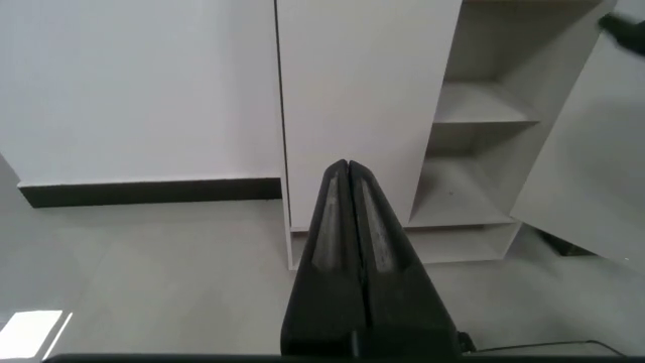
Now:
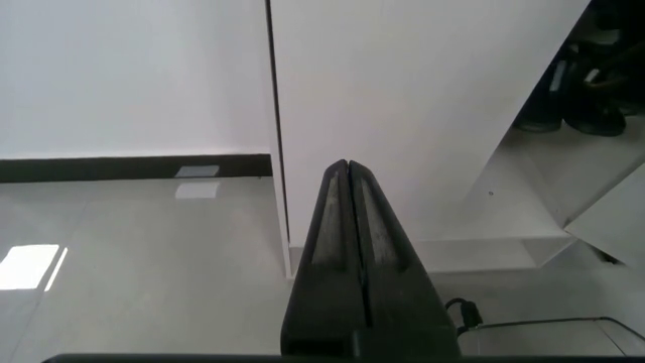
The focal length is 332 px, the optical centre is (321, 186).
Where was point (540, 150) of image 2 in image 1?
[487, 158]
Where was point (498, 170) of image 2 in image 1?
[455, 176]
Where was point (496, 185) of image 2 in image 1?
[454, 186]
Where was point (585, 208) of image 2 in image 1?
[522, 194]
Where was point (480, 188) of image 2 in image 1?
[440, 189]
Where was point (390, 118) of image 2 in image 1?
[349, 116]
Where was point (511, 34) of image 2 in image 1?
[420, 52]
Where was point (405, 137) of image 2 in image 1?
[363, 131]
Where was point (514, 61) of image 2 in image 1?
[427, 69]
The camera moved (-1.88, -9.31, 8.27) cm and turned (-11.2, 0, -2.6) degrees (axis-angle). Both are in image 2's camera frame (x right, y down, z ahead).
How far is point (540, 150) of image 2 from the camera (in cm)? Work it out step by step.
In image 1: (487, 158)
Lens distortion: small
Without the rotation = (487, 158) rotated by (11.2, 0, 2.6) degrees = (495, 99)
Shift in y = 99 − 150 = -51 px
Pixels from centre = 99 − 186 = -87 px
Depth = (focal length × move down − pixels from centre × move ahead) ÷ shift = (332 × (-9.31) − (-87) × 8.27) ÷ (-51) = (-3090.92 − (-719.49)) ÷ (-51) = -2371.43 ÷ (-51) = 46.5 cm
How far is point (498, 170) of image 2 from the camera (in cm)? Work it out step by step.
In image 1: (455, 176)
Lens distortion: small
Without the rotation = (455, 176) rotated by (11.2, 0, 2.6) degrees = (460, 116)
Shift in y = 116 − 170 = -54 px
Pixels from centre = 116 − 186 = -70 px
Depth = (focal length × move down − pixels from centre × move ahead) ÷ shift = (332 × (-9.31) − (-70) × 8.27) ÷ (-54) = (-3090.92 − (-578.9)) ÷ (-54) = -2512.02 ÷ (-54) = 46.5 cm
